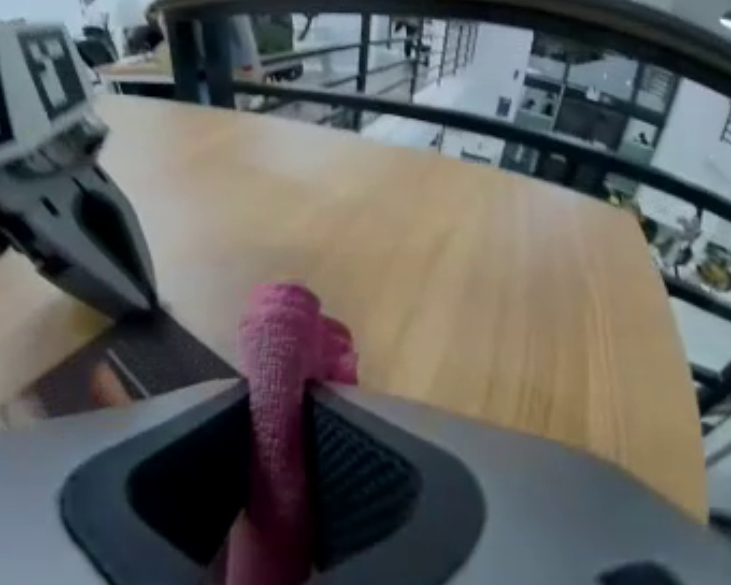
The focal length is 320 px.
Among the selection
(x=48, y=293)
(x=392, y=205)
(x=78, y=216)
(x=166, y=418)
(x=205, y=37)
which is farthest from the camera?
(x=205, y=37)

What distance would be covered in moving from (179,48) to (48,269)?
79.6 cm

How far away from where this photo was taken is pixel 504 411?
0.639 ft

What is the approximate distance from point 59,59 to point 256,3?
1.795 feet

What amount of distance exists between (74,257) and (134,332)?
0.071m

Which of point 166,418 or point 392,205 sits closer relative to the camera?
point 166,418

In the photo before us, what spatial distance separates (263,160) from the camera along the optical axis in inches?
14.92

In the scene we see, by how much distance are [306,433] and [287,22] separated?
1729 mm

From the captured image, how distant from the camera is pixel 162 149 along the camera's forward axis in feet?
1.250

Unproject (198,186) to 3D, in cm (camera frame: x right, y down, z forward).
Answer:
(-18.7, -11.8, 31.9)

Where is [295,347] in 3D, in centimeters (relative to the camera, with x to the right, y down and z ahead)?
(-2.1, 1.8, 10.1)

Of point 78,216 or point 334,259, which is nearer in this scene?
point 78,216

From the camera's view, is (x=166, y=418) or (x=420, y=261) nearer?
(x=166, y=418)

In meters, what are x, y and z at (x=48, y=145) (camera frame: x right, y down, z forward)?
(-0.166, -0.072, 0.106)

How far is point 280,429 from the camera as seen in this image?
98mm

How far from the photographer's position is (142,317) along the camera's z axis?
193mm

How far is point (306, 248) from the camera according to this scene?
0.883 feet

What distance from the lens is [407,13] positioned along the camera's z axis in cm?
39.8

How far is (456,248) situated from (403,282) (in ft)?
0.241

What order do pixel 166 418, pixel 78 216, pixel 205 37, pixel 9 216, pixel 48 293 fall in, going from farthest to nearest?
pixel 205 37 → pixel 48 293 → pixel 78 216 → pixel 9 216 → pixel 166 418

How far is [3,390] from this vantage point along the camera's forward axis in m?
0.129

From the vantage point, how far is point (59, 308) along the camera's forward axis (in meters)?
0.179

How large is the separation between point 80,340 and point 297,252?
0.180 metres
